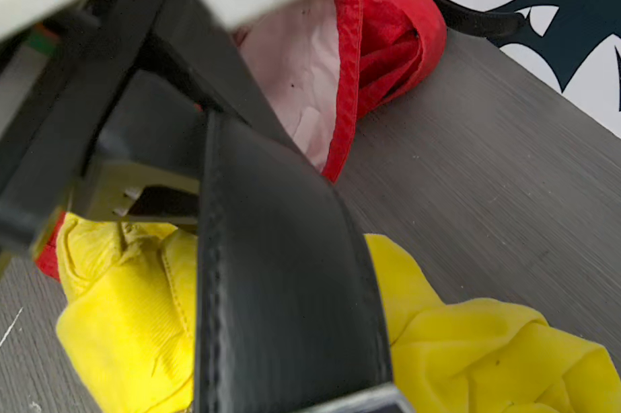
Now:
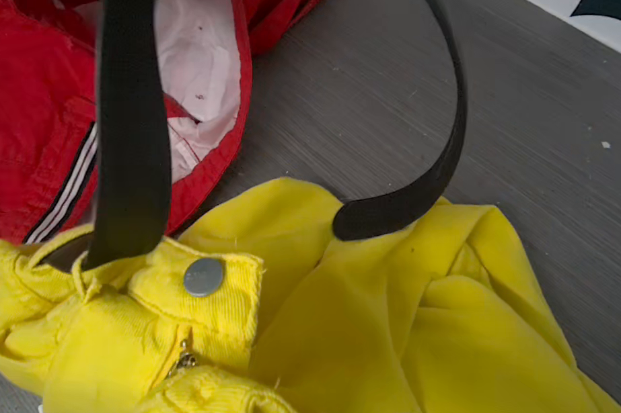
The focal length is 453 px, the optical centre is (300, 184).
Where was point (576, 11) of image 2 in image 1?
out of view
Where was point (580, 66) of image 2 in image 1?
out of view
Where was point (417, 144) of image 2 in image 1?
[494, 250]
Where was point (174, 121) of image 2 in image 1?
hidden
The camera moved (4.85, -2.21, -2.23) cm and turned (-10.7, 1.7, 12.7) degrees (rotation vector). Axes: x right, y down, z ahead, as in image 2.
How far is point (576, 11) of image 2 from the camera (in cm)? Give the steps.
In image 1: out of view, so can't triangulate
Depth by eye ~ 48.3 cm
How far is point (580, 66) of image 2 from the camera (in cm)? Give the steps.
In image 1: out of view, so can't triangulate
Depth by eye ~ 45.5 cm
